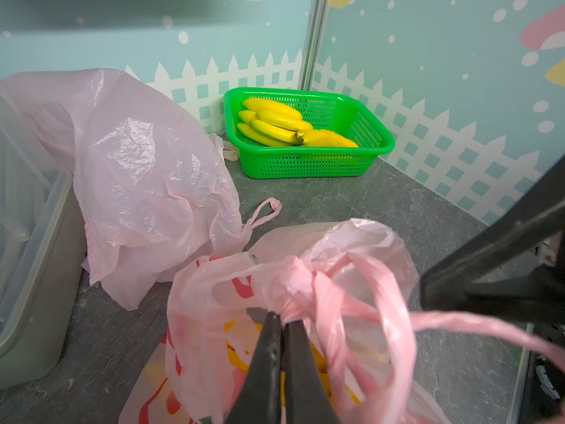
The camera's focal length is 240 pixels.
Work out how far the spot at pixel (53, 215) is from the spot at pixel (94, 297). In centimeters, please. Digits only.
11.8

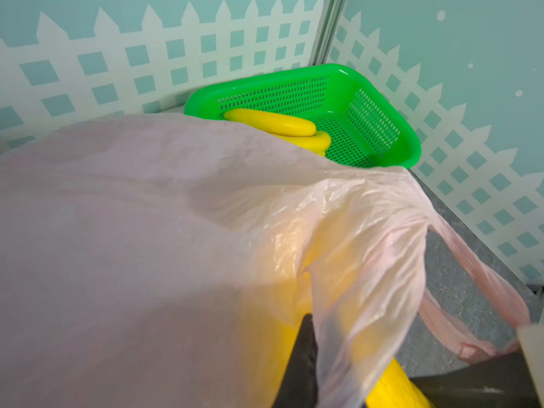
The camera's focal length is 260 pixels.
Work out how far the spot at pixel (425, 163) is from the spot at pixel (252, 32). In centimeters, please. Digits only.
47.5

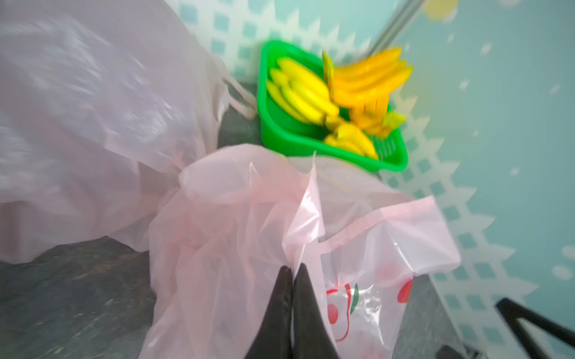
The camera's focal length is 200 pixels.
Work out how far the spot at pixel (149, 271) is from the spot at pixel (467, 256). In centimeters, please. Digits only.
63.0

